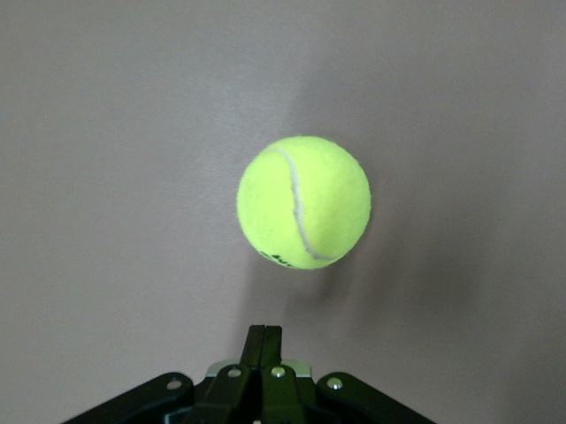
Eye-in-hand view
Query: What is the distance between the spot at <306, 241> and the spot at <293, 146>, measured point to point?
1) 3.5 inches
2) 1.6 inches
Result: 2) 1.6 inches
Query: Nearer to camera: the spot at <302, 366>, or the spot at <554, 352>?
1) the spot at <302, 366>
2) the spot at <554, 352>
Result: 1) the spot at <302, 366>
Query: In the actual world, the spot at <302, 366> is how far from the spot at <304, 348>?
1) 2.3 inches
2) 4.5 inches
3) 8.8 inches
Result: 1) 2.3 inches
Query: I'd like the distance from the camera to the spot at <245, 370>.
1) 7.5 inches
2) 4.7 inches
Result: 2) 4.7 inches
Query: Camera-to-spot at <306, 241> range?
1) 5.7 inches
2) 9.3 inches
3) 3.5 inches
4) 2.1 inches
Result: 1) 5.7 inches
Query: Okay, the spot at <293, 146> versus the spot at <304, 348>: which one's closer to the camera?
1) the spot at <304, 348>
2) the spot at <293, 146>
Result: 2) the spot at <293, 146>
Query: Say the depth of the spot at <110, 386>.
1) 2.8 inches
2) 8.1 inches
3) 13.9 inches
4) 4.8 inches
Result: 2) 8.1 inches
